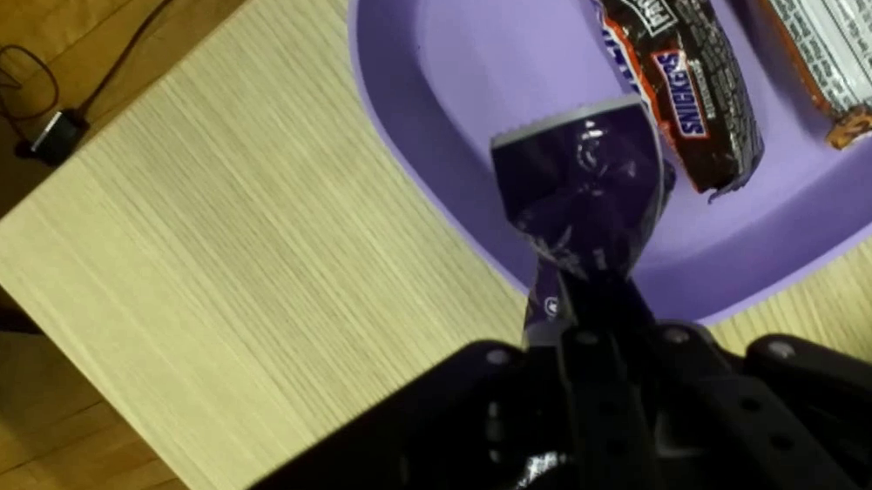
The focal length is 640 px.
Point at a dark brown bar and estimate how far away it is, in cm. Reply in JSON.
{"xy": [687, 58], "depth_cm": 20.5}
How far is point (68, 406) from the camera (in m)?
1.401
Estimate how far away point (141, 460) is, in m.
1.426
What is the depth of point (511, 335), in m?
0.287
